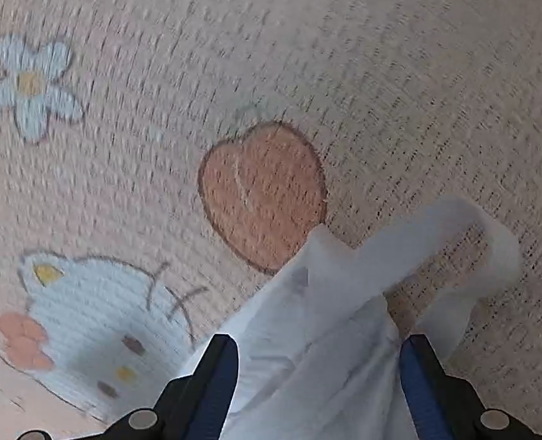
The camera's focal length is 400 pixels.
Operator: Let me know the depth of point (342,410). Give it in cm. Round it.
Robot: 12 cm.
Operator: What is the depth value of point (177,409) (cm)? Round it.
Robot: 8 cm.
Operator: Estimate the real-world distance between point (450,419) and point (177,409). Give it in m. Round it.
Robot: 0.06 m.
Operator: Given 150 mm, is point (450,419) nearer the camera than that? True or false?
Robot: True.
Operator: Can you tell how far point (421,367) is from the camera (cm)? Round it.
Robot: 9 cm.
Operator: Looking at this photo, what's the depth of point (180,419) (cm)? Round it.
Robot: 8 cm.
